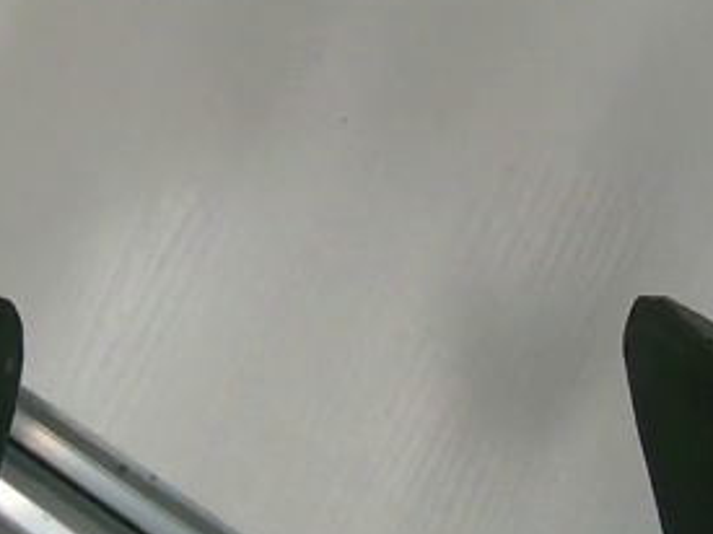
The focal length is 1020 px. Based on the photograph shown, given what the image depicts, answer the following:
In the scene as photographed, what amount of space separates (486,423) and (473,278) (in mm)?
41

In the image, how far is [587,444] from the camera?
0.938 ft

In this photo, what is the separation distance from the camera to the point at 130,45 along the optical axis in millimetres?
332

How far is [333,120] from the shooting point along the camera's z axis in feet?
1.016

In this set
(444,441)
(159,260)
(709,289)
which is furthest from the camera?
(159,260)

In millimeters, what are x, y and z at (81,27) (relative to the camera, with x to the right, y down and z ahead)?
(-93, -81, 338)

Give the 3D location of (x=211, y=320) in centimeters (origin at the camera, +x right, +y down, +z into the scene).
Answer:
(-4.6, 1.6, 32.2)

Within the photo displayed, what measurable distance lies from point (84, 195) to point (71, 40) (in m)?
0.054

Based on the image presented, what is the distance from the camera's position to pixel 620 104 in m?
0.283

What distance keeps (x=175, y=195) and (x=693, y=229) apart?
0.158 meters

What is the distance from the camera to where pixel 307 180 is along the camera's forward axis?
0.312m

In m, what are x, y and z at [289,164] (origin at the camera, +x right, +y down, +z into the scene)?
(-0.021, -0.032, 0.314)

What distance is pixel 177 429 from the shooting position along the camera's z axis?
1.066 ft

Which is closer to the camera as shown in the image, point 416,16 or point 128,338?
point 416,16

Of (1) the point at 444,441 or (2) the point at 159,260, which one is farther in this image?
(2) the point at 159,260

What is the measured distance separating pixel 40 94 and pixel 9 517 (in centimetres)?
14.2

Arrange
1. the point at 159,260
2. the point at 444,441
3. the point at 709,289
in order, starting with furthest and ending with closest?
the point at 159,260, the point at 444,441, the point at 709,289

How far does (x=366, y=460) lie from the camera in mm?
306

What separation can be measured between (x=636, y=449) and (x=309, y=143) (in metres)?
0.130

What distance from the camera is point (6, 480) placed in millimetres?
343

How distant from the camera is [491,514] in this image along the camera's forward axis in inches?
11.57

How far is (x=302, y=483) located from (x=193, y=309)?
0.208ft
